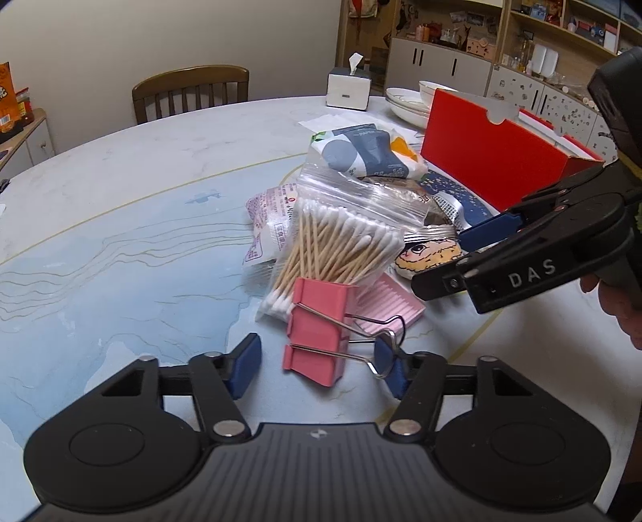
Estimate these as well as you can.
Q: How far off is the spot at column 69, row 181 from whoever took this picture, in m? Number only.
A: 0.304
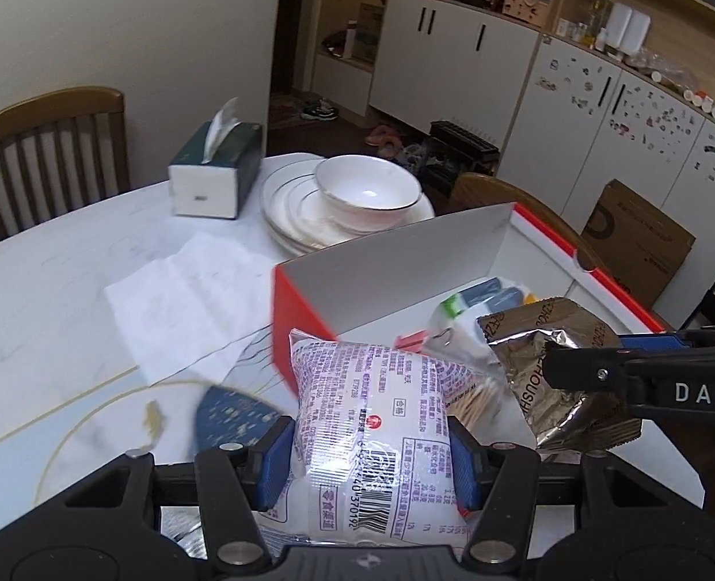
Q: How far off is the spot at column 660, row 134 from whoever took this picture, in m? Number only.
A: 1.366
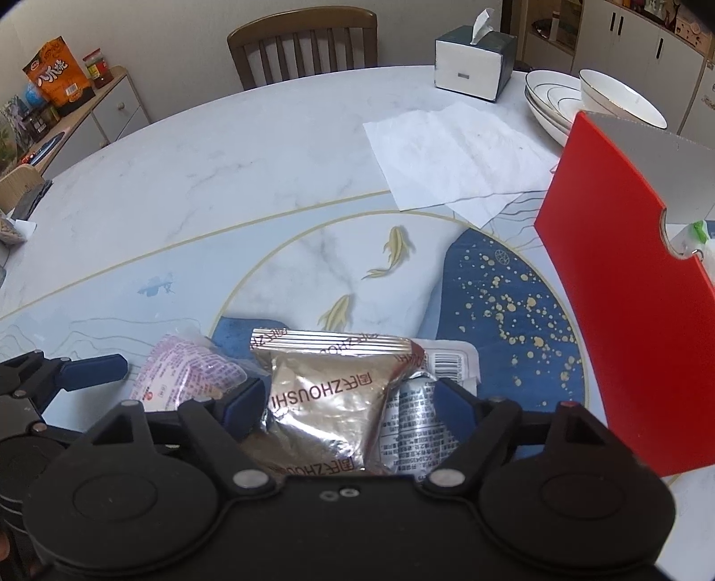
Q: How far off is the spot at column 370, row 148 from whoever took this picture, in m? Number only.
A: 0.296
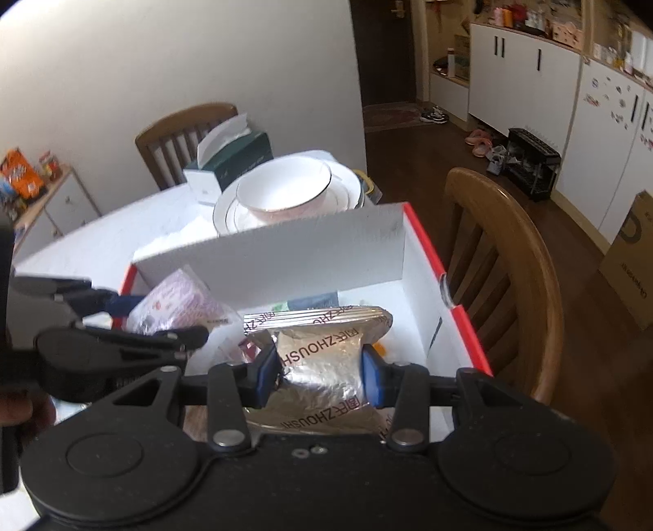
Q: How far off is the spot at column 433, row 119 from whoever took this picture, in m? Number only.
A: 2.244
